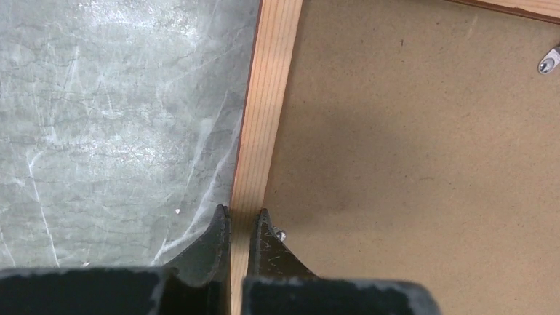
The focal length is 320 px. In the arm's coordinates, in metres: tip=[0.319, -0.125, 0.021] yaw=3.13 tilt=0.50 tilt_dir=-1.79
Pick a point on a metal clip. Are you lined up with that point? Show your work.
Metal clip: pixel (545, 67)
Where the gripper would land: (246, 202)
Error right in the picture ≈ 0.133 m
Error up in the picture ≈ 0.067 m
Picture right, in the arm's axes = (cos(yaw), sin(yaw)) = (cos(3.13), sin(3.13)) = (-1.000, 0.012)
Picture up, in the arm's axes = (-sin(yaw), cos(yaw)) = (-0.012, -1.000)
Move = error right · picture right + error up · picture up = 0.133 · (-1.000, 0.012) + 0.067 · (-0.012, -1.000) = (-0.134, -0.065) m
Goal = tip + move = (0.319, -0.125) + (-0.134, -0.065) = (0.185, -0.190) m
Distance to move = √((-0.134)² + (-0.065)²) = 0.149 m
Lined up (within 0.02 m)? 0.149 ≥ 0.02, so no
